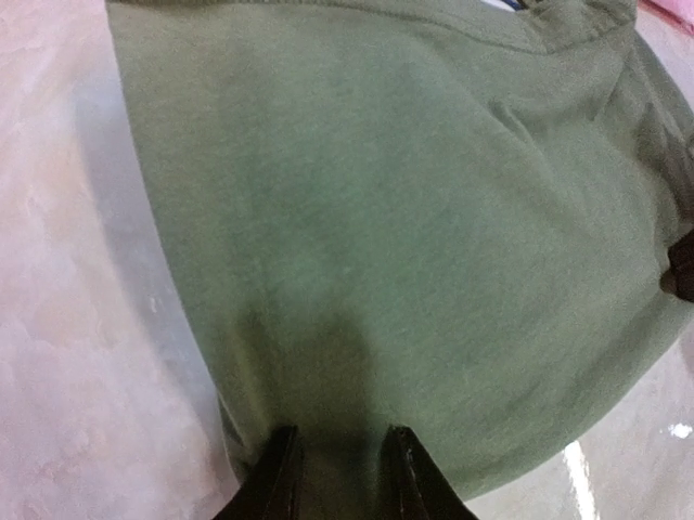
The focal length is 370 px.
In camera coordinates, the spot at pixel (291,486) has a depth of 3 in.
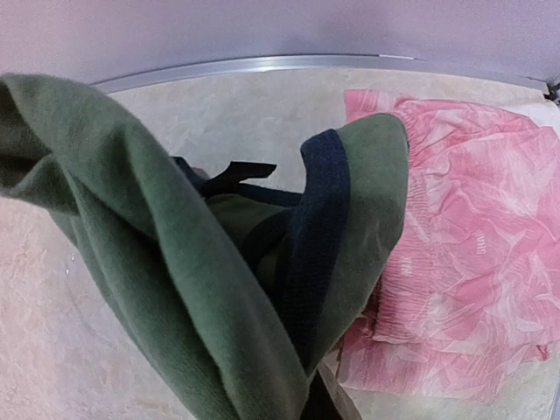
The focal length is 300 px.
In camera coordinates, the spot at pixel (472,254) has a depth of 8 in.
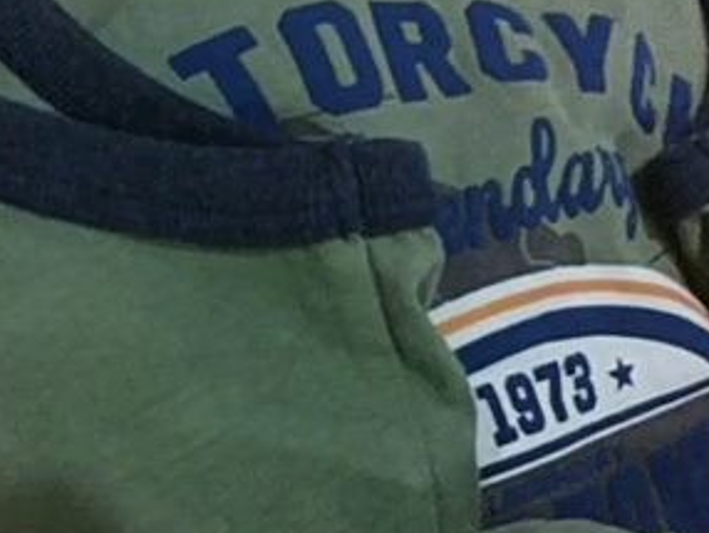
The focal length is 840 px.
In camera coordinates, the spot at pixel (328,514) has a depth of 5 in.
